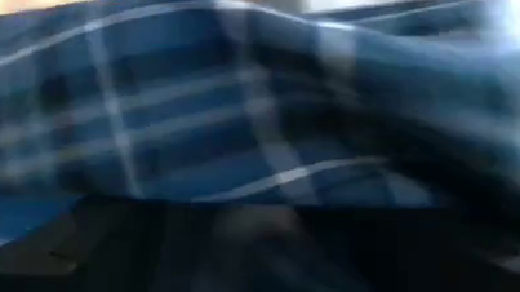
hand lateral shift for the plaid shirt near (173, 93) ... Left by 0.02 meters.
